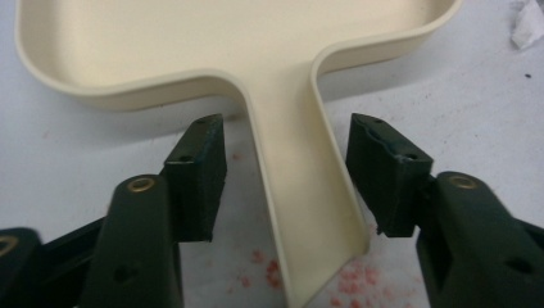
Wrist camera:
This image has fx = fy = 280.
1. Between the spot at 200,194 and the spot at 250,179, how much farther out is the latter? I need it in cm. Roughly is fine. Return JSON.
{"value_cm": 3}
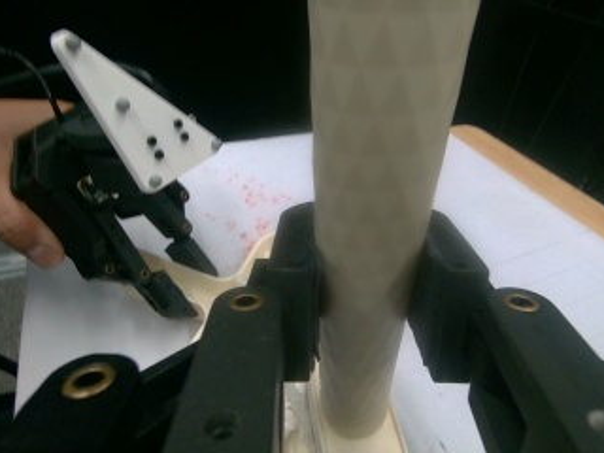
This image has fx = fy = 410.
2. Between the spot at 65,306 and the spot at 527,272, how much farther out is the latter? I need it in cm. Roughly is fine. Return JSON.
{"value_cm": 6}
